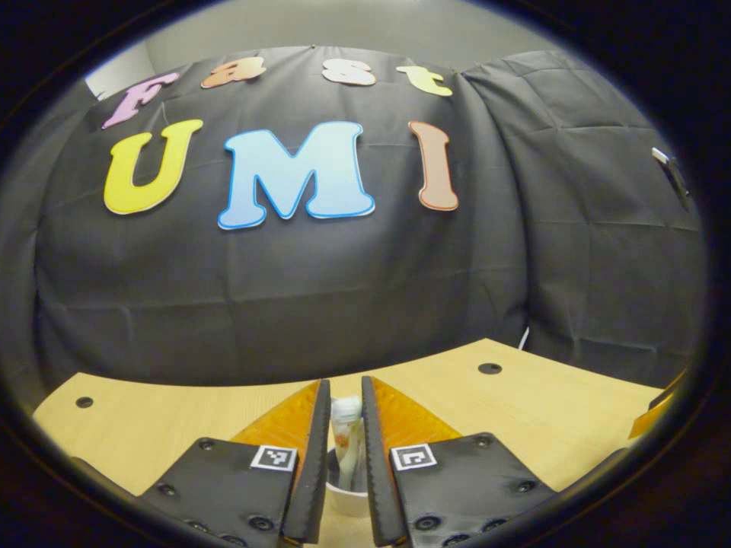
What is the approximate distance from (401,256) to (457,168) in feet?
1.413

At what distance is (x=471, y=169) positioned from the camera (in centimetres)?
74.6

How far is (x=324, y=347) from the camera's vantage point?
0.562 m

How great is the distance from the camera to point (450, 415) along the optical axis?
1.046 feet

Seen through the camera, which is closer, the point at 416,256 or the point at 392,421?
the point at 392,421

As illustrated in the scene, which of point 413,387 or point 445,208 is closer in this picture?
point 413,387

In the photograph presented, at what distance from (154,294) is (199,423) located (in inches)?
14.54

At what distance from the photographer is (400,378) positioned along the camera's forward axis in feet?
1.504

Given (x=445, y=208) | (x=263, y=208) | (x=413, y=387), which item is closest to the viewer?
(x=413, y=387)

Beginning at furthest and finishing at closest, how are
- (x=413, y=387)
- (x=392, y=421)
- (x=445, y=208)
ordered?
(x=445, y=208)
(x=413, y=387)
(x=392, y=421)

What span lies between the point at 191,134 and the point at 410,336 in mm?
941

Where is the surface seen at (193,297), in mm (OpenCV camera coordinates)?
(-407, 62, 472)

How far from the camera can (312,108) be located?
22.80 inches

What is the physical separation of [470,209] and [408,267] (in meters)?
0.337

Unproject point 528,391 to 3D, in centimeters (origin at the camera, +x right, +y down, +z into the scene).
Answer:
(32.4, 25.1, 34.0)

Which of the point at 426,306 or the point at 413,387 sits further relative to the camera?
the point at 426,306

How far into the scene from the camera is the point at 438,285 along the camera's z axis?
0.680 metres

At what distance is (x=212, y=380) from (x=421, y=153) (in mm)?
954

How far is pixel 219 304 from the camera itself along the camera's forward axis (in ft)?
1.666

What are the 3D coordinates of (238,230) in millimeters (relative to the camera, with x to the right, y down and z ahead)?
(-304, -121, 524)

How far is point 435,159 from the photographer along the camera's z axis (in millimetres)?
685

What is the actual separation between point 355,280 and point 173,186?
1.912 ft

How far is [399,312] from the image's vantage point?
63.7cm
